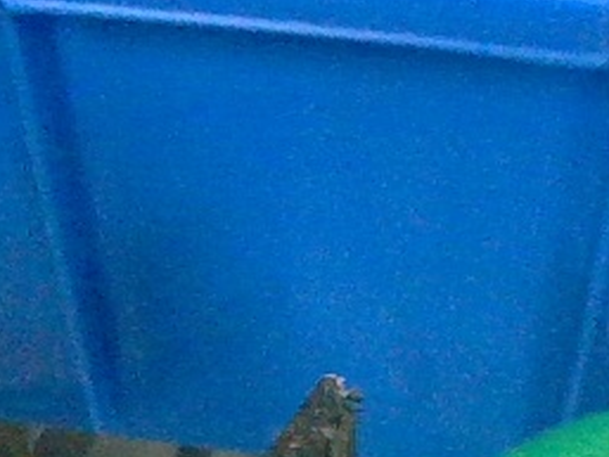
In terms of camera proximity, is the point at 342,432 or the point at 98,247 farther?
the point at 98,247

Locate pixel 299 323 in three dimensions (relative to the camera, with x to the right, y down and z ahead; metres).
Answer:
(-0.001, 0.025, 0.255)

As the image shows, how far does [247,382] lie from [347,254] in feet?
0.198

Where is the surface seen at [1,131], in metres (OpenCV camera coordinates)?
(-0.071, -0.023, 0.235)

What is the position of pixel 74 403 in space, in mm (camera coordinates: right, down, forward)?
(-68, 52, 297)

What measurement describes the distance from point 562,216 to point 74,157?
0.116 meters

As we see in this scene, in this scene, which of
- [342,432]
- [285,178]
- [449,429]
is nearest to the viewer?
[342,432]

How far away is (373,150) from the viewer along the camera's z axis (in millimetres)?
213

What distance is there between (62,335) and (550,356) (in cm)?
13.6

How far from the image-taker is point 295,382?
27.1 cm

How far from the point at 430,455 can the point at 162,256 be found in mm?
99

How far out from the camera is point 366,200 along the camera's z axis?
0.223 meters

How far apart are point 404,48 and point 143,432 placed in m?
0.159

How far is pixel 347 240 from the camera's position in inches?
9.16

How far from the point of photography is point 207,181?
230 millimetres

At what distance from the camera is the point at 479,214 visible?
219mm

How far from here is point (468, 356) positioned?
0.249 metres

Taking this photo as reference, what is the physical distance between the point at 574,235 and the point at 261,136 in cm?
7.6

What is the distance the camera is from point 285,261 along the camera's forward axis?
0.795 feet

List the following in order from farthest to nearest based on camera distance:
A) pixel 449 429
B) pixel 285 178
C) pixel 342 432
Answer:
pixel 449 429 > pixel 285 178 > pixel 342 432

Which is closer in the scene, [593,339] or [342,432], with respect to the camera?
[342,432]

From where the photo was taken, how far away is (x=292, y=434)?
0.090 meters
